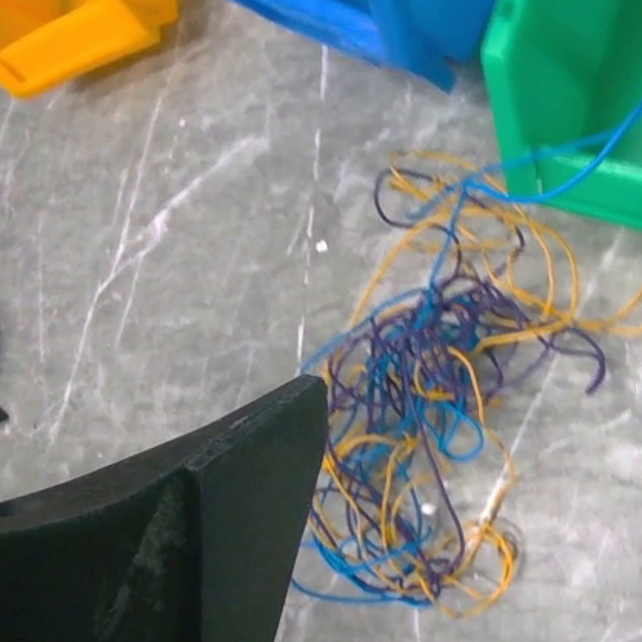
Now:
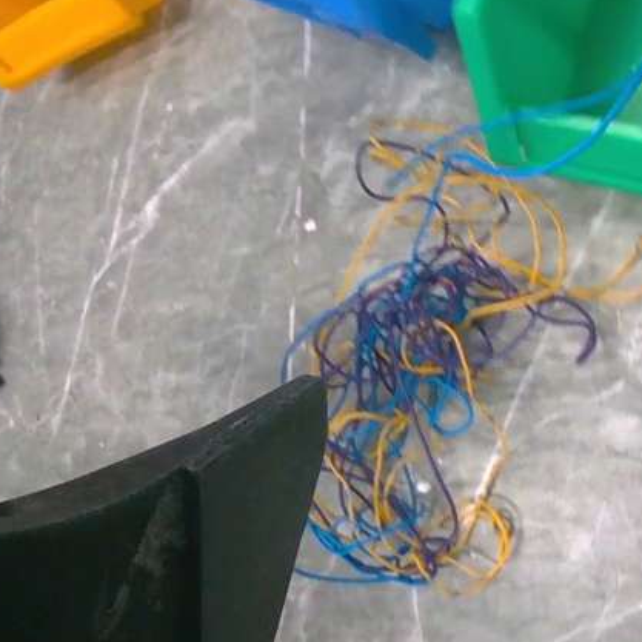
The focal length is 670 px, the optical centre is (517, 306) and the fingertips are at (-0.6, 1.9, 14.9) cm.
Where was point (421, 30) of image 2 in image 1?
[441, 61]
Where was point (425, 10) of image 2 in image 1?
[446, 42]
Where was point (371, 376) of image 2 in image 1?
[382, 399]
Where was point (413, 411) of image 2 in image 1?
[422, 435]
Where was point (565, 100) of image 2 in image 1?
[581, 137]
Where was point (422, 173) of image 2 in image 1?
[439, 202]
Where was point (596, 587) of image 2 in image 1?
[597, 612]
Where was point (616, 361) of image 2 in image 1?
[624, 391]
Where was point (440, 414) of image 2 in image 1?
[448, 438]
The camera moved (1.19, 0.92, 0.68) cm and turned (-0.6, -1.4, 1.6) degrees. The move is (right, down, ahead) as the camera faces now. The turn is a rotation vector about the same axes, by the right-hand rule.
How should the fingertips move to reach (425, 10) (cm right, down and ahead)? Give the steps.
Same point in image 1: (446, 42)
Lens distortion: small
Without the rotation = (446, 42) rotated by (0.6, 1.4, -1.6) degrees = (455, 36)
Parallax in x = 455 - 425 = 30 px
Pixels from centre = 455 - 517 = -62 px
Depth = (focal length * move right - pixels from centre * move ahead) / parallax = (670 * 1.19 - (-62) * 0.68) / 30 = (797.3 - (-42.16)) / 30 = 839.46 / 30 = 28.0 cm
Right of the camera = (x - centre x) * depth / focal length = (425 - 517) * 28.0 / 670 = -3.8 cm
Down from the camera = (y - centre y) * depth / focal length = (10 - 306) * 28.0 / 670 = -12.4 cm
Offset = (right, down, depth) - fingertips = (-3.8, -12.4, 28.0) - (-0.6, 1.9, 14.9) = (-3.2, -14.3, 13.1) cm
Between the fingers? no
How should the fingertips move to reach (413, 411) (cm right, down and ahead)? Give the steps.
Same point in image 1: (422, 435)
Lens distortion: small
Without the rotation = (422, 435) rotated by (0.6, 1.4, -1.6) degrees = (442, 430)
Parallax in x = 442 - 413 = 29 px
Pixels from centre = 442 - 517 = -75 px
Depth = (focal length * move right - pixels from centre * move ahead) / parallax = (670 * 1.19 - (-75) * 0.68) / 29 = (797.3 - (-51)) / 29 = 848.3 / 29 = 29.3 cm
Right of the camera = (x - centre x) * depth / focal length = (413 - 517) * 29.3 / 670 = -4.5 cm
Down from the camera = (y - centre y) * depth / focal length = (411 - 306) * 29.3 / 670 = 4.6 cm
Offset = (right, down, depth) - fingertips = (-4.5, 4.6, 29.3) - (-0.6, 1.9, 14.9) = (-3.9, 2.7, 14.4) cm
Between the fingers? no
